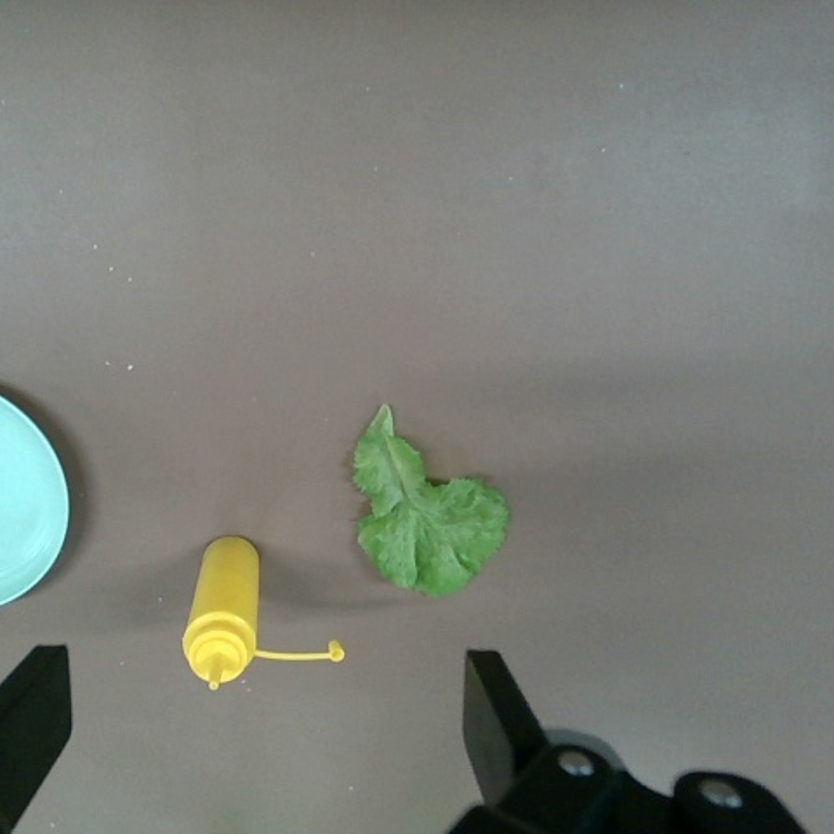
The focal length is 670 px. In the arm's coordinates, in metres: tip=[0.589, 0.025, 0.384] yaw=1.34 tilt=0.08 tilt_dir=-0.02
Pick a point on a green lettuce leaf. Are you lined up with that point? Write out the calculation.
Green lettuce leaf: at (428, 534)
Going straight down, the gripper lands at: (291, 399)
Error right in the picture: about 0.111 m
Error up in the picture: about -0.115 m
Picture right, in the arm's axes = (cos(yaw), sin(yaw)) = (cos(1.34), sin(1.34)) = (0.229, 0.973)
Picture up, in the arm's axes = (-sin(yaw), cos(yaw)) = (-0.973, 0.229)
Move = error right * picture right + error up * picture up = 0.111 * (0.229, 0.973) + (-0.115) * (-0.973, 0.229) = (0.137, 0.082) m
New position = tip + move = (0.589, 0.025) + (0.137, 0.082) = (0.726, 0.107) m
Distance to move = sqrt(0.137^2 + 0.082^2) = 0.160 m
Lined up (within 0.02 m)? 0.160 >= 0.02, so no
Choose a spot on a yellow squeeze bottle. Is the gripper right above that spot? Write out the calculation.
Yellow squeeze bottle: at (219, 638)
Going straight down, the gripper lands at: (291, 399)
Error right in the picture: about -0.047 m
Error up in the picture: about -0.130 m
Picture right, in the arm's axes = (cos(yaw), sin(yaw)) = (cos(1.34), sin(1.34)) = (0.229, 0.973)
Picture up, in the arm's axes = (-sin(yaw), cos(yaw)) = (-0.973, 0.229)
Move = error right * picture right + error up * picture up = -0.047 * (0.229, 0.973) + (-0.130) * (-0.973, 0.229) = (0.116, -0.076) m
New position = tip + move = (0.589, 0.025) + (0.116, -0.076) = (0.705, -0.051) m
Distance to move = sqrt(0.116^2 + (-0.076)^2) = 0.139 m
Lined up (within 0.02 m)? 0.139 >= 0.02, so no
